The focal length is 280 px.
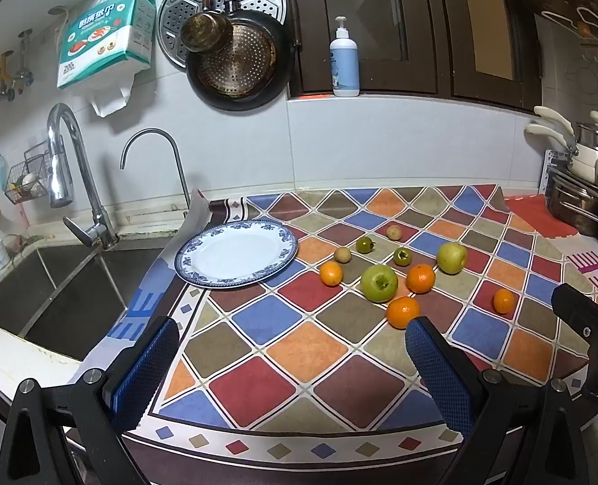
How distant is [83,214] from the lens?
25.92 inches

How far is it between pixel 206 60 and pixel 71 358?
574mm

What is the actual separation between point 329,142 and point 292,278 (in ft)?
1.051

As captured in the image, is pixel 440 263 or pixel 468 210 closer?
pixel 440 263

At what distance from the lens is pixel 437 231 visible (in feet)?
1.607

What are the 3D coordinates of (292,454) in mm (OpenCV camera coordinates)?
(-4, 179, 182)

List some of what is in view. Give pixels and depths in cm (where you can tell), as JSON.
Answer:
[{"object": "chrome tap", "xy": [58, 173]}, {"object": "steel sink", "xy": [49, 290]}, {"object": "worktop", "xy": [277, 366], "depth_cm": 27.3}]

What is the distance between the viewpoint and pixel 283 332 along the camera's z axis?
0.316 m

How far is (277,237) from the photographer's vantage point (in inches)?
19.82

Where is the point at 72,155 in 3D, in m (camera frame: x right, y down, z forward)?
(-0.652, -0.250, 0.566)

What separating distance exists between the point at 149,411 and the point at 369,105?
0.634 metres

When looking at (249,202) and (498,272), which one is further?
(249,202)

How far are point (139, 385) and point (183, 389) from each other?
22.3 cm

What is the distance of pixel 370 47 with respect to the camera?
0.514 metres

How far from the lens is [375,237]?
0.489 metres

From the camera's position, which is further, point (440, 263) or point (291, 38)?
point (291, 38)

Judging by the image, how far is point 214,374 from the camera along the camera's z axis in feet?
0.868

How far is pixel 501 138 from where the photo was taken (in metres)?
0.523
